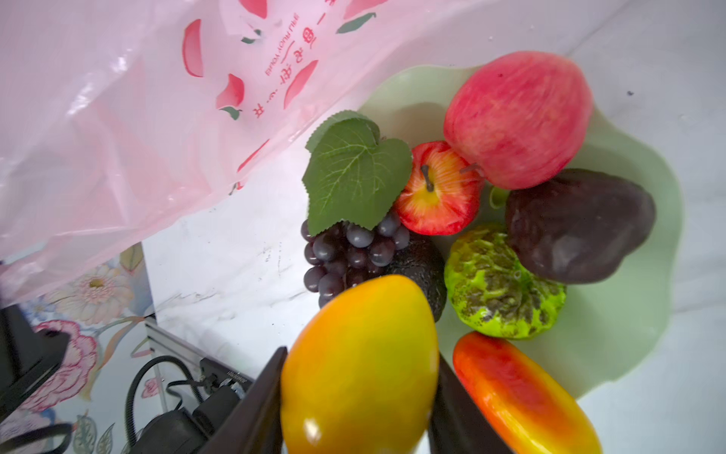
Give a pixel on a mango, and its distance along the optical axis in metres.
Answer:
(354,314), 0.071 metres

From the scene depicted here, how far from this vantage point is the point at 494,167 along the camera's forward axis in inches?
4.60

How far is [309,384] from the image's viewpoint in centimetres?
6.5

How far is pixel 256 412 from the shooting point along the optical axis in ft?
0.212

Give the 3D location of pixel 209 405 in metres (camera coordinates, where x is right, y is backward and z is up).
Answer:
(-0.219, -0.386, -0.272)

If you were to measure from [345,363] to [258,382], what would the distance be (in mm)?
29

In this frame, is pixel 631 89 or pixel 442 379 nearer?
pixel 442 379

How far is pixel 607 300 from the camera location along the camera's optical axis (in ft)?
0.484

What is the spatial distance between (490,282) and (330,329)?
125mm

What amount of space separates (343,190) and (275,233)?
20.5 cm

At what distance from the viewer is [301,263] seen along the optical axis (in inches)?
12.60

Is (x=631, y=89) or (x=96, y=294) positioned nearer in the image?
(x=631, y=89)

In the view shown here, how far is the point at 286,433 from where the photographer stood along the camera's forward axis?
6.6 centimetres

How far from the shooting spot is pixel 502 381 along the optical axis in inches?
5.69

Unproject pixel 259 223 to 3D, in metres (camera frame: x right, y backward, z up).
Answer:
(-0.127, -0.343, -0.010)

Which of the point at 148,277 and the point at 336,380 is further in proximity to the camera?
the point at 148,277

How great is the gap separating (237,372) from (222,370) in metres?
0.031

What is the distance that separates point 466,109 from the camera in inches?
4.62
